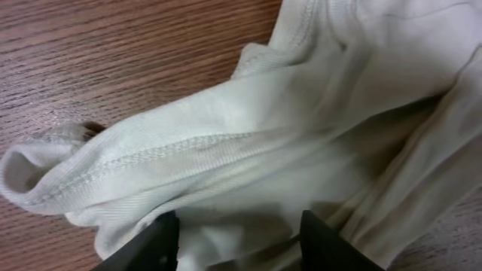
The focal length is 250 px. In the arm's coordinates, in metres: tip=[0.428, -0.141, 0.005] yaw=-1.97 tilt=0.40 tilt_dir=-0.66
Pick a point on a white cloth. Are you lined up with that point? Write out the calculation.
White cloth: at (328, 135)
Going straight down, the gripper lands at: (236, 210)
Error right in the image ~ 0.041 m
Error up in the image ~ 0.034 m
Image right, in the arm's axes = (cos(yaw), sin(yaw)) = (cos(-1.97), sin(-1.97)) = (-0.389, -0.921)
Image up, in the arm's axes = (-sin(yaw), cos(yaw)) = (0.921, -0.389)
Move = error right * image right + error up * image up = 0.041 * (-0.389, -0.921) + 0.034 * (0.921, -0.389) = (0.015, -0.051) m
New position = tip + move = (0.428, -0.141) + (0.015, -0.051) = (0.443, -0.192) m
Length of the move = sqrt(0.015**2 + (-0.051)**2) = 0.053 m
Lined up (within 0.02 m)? 0.053 >= 0.02, so no
